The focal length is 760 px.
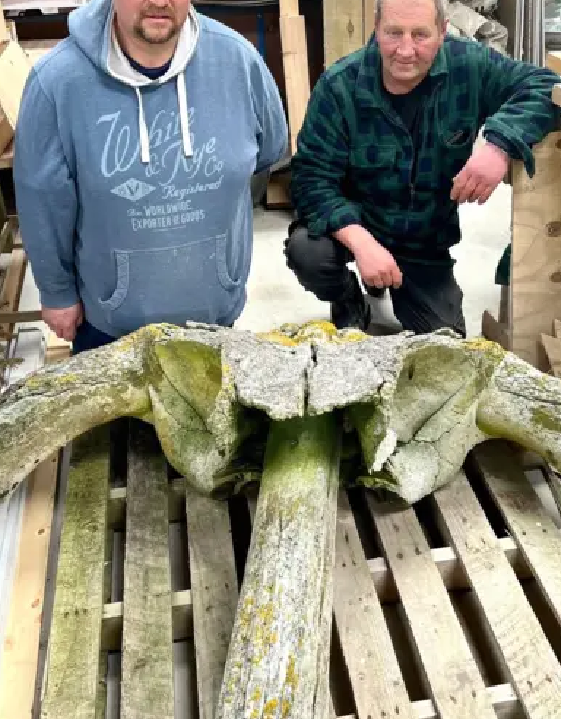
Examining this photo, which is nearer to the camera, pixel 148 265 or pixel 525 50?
pixel 148 265

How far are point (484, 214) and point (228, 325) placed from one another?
8.11 ft

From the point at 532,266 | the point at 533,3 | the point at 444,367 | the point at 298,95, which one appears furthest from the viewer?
the point at 533,3

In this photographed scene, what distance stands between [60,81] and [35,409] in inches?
37.4

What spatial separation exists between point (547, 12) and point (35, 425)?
296 inches

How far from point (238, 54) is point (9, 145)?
138 cm

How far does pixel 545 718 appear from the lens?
5.54ft

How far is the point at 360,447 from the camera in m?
2.25

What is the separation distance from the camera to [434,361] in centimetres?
220

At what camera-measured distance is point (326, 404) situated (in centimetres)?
192

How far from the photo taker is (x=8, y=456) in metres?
2.20

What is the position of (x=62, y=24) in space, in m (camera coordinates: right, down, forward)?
(-1.37, -2.11, 4.75)

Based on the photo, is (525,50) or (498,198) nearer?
(498,198)

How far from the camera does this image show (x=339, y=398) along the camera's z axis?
1.93 metres

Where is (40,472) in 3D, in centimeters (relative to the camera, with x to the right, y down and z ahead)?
(-79, 37, 253)

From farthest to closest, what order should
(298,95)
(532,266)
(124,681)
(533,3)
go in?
1. (533,3)
2. (298,95)
3. (532,266)
4. (124,681)

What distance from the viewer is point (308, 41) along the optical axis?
15.9ft

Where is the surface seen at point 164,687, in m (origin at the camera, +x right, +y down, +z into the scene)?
(-0.27, 0.76, 1.78)

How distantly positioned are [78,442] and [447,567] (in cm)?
126

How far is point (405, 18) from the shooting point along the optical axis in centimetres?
253

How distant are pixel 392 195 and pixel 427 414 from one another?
3.50ft

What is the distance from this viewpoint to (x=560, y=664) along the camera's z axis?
192 centimetres

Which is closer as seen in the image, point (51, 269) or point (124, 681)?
point (124, 681)
